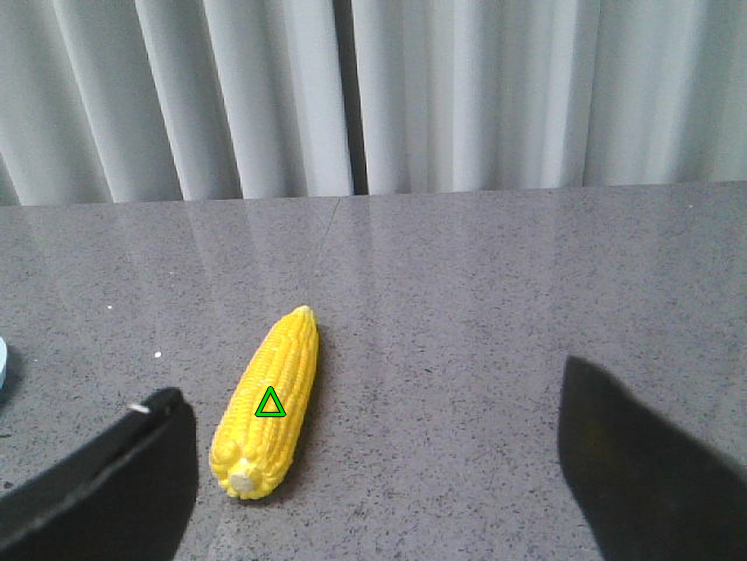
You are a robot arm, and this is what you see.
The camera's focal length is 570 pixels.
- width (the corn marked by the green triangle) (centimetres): 5.0
